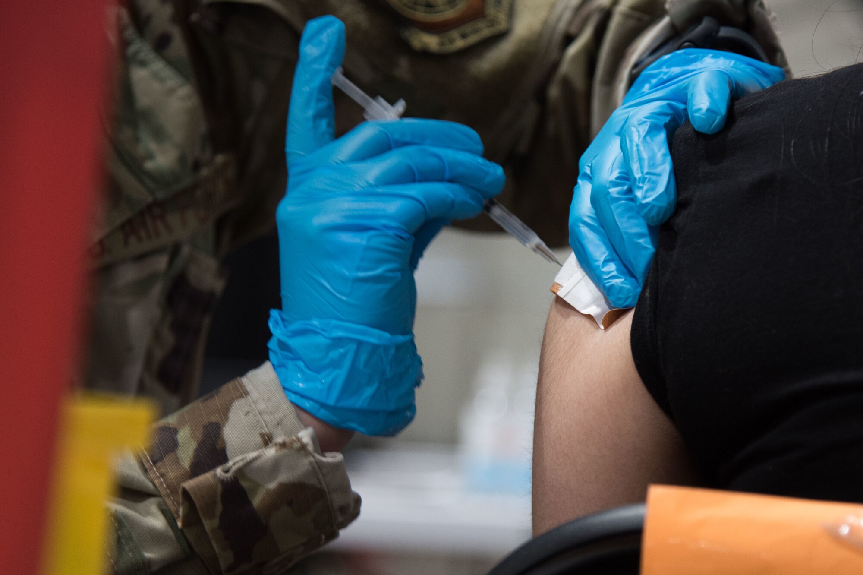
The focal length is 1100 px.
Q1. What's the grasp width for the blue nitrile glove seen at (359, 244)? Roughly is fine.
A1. 10 cm

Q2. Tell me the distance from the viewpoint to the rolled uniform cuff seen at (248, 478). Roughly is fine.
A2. 50 cm

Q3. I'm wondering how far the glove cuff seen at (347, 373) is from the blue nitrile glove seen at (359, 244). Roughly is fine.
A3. 6 cm

